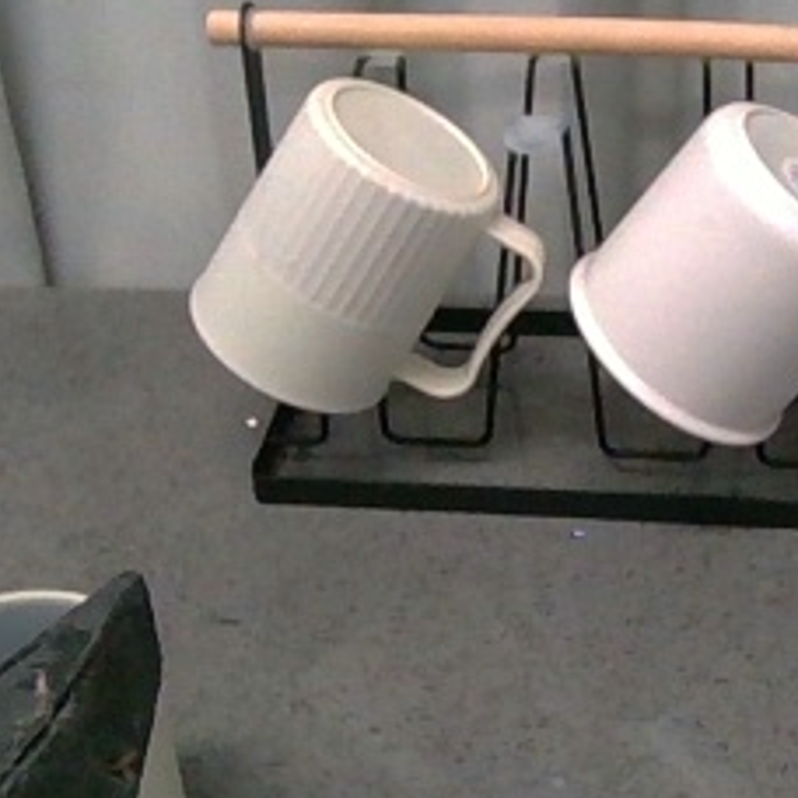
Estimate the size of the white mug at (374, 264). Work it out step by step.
True size ≈ 11.5 cm
Endpoints: (284, 401), (462, 133)
Apparent size = √((462 - 284)² + (401 - 133)²) = 322 px
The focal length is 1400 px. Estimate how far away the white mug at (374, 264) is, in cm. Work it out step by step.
Depth = focal length × true size / apparent size = 1400 × 11.5 / 322 = 50.0 cm
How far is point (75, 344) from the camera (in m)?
0.65
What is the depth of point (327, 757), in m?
0.44
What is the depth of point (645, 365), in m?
0.47
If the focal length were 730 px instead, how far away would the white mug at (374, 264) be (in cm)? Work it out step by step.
Depth = focal length × true size / apparent size = 730 × 11.5 / 322 = 26.1 cm
